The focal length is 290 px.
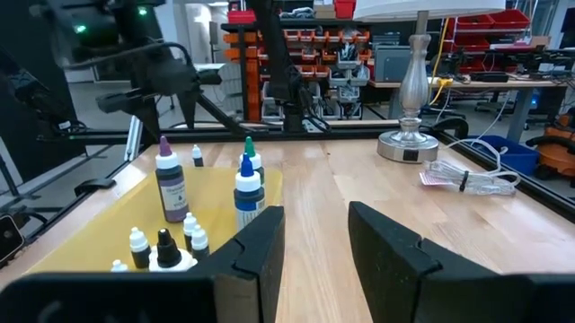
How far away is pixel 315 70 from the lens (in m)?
2.178

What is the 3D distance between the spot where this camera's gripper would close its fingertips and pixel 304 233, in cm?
28.3

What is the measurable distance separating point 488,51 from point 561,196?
3.301 meters

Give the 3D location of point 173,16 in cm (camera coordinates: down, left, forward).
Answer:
(-216.4, 170.8, 426.3)

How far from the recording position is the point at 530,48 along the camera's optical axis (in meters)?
3.064

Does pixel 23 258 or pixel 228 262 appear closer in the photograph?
pixel 228 262

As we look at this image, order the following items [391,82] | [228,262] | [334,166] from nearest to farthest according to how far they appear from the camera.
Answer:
[228,262], [334,166], [391,82]

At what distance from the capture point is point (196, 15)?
171.55 inches

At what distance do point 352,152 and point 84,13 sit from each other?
52.2cm

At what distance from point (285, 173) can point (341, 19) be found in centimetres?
181.8

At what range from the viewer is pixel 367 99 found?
2.457m

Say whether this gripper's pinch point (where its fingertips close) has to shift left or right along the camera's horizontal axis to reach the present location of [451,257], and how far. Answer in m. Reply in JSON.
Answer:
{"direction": "right", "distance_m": 0.026}

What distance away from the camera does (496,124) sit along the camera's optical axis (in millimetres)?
3331

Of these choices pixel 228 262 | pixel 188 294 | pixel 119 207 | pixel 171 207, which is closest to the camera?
pixel 188 294

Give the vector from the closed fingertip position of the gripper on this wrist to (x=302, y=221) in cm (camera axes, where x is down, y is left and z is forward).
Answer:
(6.4, -0.8, 29.9)

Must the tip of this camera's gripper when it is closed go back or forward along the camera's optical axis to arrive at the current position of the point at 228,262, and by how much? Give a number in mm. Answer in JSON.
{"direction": "back", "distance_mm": 48}

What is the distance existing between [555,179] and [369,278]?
9.991ft

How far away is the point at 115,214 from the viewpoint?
326 mm

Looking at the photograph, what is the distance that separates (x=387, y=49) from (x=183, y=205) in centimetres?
213.0

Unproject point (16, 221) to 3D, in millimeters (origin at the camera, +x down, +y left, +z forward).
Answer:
(73, 341, 359)

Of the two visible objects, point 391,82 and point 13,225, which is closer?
point 13,225

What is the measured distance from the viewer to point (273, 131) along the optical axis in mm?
763

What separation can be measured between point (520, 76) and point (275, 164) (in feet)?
9.389

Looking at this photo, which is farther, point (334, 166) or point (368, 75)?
point (368, 75)

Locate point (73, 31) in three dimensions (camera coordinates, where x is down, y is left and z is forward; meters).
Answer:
(-0.155, 0.255, 0.339)

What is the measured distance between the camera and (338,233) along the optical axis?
0.381 meters

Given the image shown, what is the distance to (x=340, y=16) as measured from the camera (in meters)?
2.048
